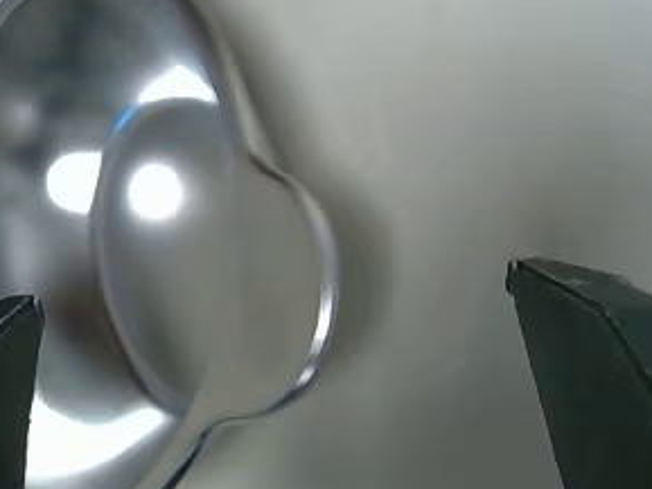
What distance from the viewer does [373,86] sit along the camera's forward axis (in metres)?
0.189

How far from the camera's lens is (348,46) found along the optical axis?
194 millimetres

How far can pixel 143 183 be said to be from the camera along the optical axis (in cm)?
22.5

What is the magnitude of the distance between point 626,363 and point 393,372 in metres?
0.093

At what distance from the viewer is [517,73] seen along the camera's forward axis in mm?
172

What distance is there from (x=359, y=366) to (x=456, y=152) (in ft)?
0.150

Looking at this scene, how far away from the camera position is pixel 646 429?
8.2 centimetres

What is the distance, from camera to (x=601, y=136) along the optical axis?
161 millimetres

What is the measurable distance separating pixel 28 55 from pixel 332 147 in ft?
0.308

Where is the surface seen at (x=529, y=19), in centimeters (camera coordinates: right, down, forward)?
(3.6, -4.1, 17.1)

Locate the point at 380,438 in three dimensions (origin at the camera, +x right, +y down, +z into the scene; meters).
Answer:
(0.010, 0.037, 0.174)

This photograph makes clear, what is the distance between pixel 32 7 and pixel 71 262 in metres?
0.069

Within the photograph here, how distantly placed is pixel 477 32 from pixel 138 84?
8.9cm

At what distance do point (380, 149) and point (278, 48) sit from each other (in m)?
0.039

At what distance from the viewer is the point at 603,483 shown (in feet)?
0.299

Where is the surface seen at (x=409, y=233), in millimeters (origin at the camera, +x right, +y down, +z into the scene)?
(16, -2, 180)

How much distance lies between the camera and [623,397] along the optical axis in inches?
3.38

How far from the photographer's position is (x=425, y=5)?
185mm
